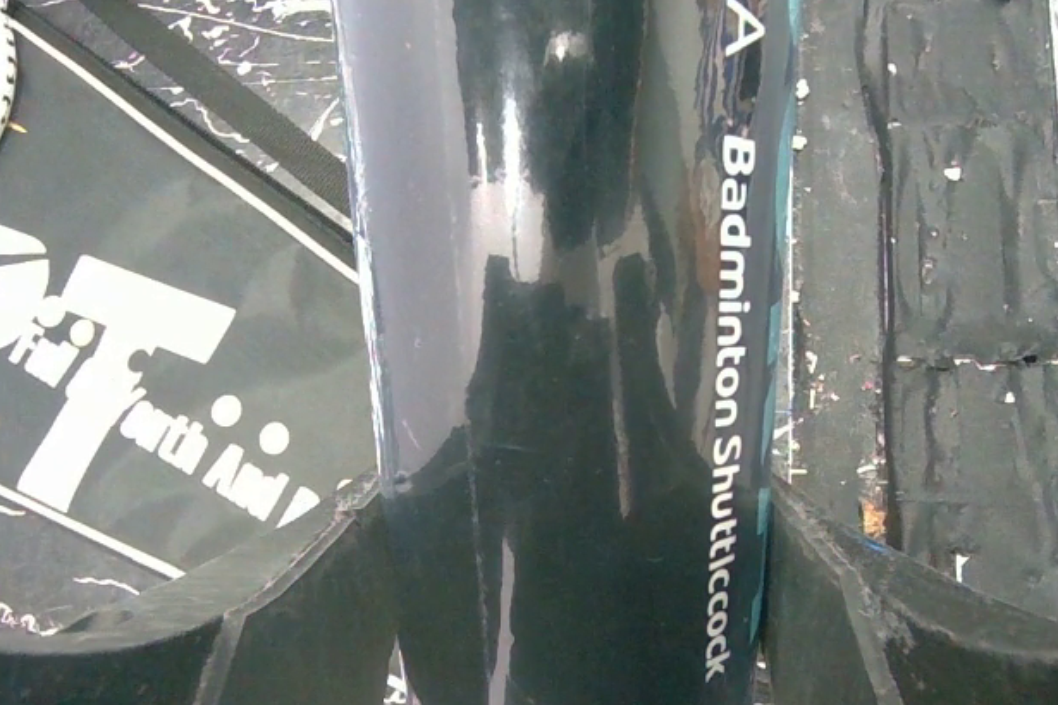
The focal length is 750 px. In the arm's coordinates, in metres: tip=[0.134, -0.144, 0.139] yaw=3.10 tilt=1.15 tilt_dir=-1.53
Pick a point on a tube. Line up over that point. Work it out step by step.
Tube: pixel (563, 234)
Going straight down, the gripper lands at: (579, 484)
Offset right in the picture ≈ 0.011 m, after correcting for the viewing angle (in raw pixels, the point is left of the landing spot)
Offset up in the picture ≈ 0.019 m
Picture right, in the arm's axes = (cos(yaw), sin(yaw)) = (cos(3.10), sin(3.10)) = (-0.999, 0.042)
Picture up, in the arm's axes = (-sin(yaw), cos(yaw)) = (-0.042, -0.999)
Move = offset right × picture right + offset up × picture up = 0.011 × (-0.999, 0.042) + 0.019 × (-0.042, -0.999) = (-0.012, -0.019) m
Goal = tip + move = (0.134, -0.144) + (-0.012, -0.019) = (0.122, -0.163) m
Distance to move = √((-0.012)² + (-0.019)²) = 0.022 m
Lined up already (within 0.02 m)? 0.022 ≥ 0.02, so no
